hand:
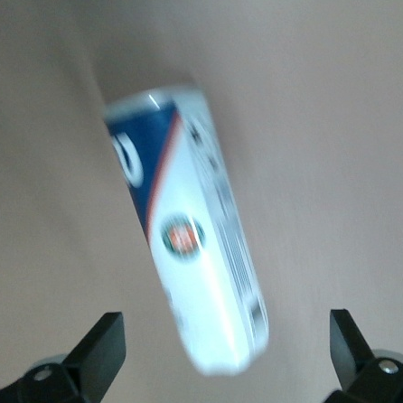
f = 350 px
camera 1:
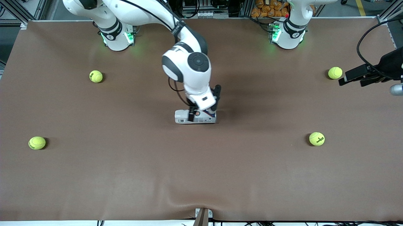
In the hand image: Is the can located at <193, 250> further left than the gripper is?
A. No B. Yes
B
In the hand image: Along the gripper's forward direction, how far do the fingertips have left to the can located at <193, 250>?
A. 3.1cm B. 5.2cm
B
